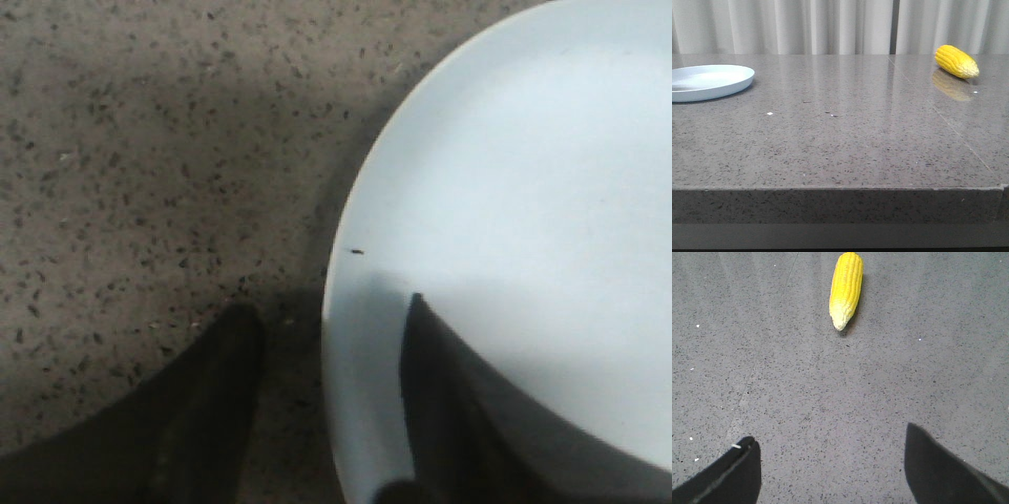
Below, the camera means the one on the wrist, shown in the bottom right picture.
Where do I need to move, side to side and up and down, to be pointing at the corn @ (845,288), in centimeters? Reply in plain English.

2 cm right and 5 cm up to line up with the corn @ (845,288).

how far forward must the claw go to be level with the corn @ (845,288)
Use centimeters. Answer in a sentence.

I'd say 34 cm.

